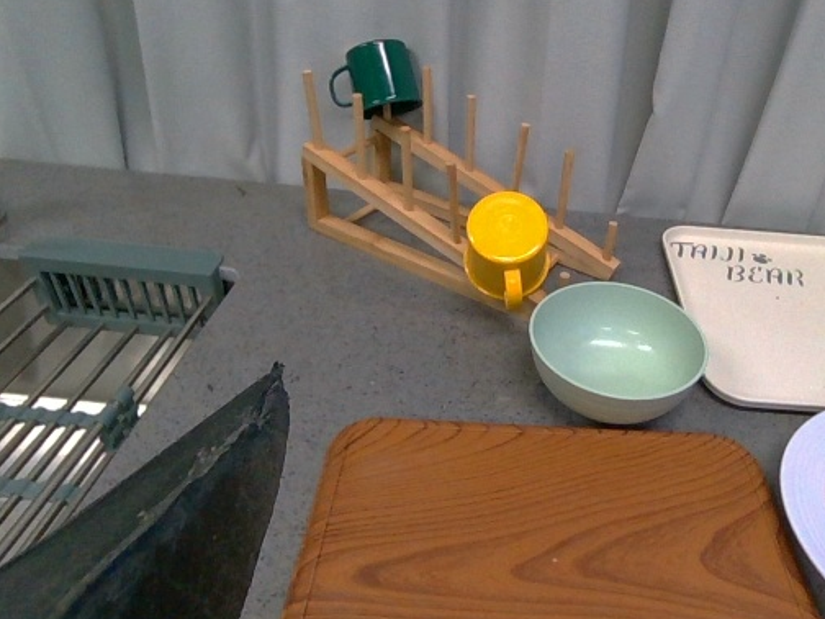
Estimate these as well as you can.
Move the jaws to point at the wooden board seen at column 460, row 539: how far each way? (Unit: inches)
Left: 1.2 in / down: 10.6 in
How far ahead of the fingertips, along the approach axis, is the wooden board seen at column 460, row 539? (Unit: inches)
7.3 in
